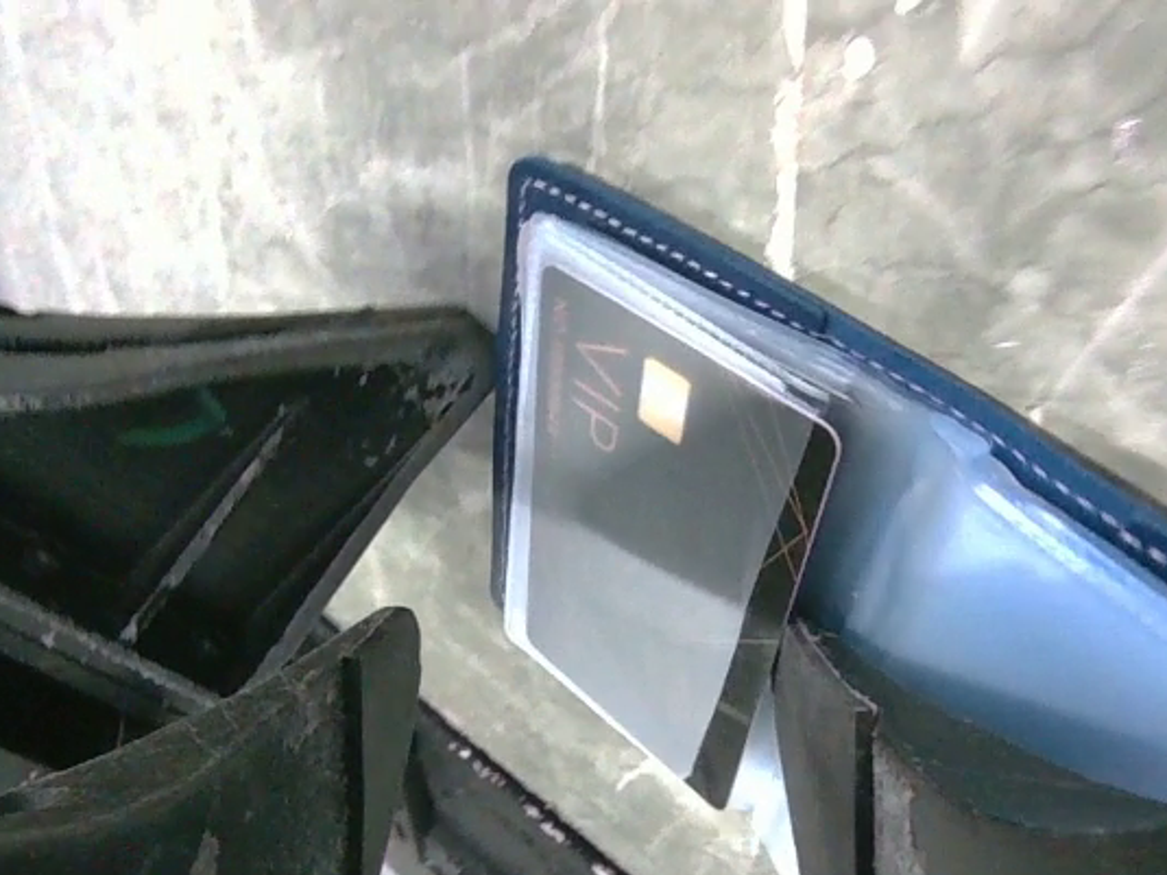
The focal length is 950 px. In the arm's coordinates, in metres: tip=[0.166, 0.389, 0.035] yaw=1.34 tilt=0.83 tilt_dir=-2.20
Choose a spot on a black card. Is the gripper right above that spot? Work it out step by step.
Black card: at (651, 524)
Where the gripper would land: (659, 597)
Offset right in the picture ≈ -0.002 m
Offset up in the picture ≈ 0.014 m
Picture right, in the arm's axes = (cos(yaw), sin(yaw)) = (cos(1.34), sin(1.34)) = (0.229, 0.973)
Picture up, in the arm's axes = (-sin(yaw), cos(yaw)) = (-0.973, 0.229)
Move = offset right · picture right + offset up · picture up = -0.002 · (0.229, 0.973) + 0.014 · (-0.973, 0.229) = (-0.014, 0.001) m
Goal = tip + move = (0.166, 0.389) + (-0.014, 0.001) = (0.152, 0.390) m
Length of the move = √((-0.014)² + 0.001²) = 0.014 m
Lined up (within 0.02 m)? 0.014 < 0.02, so yes
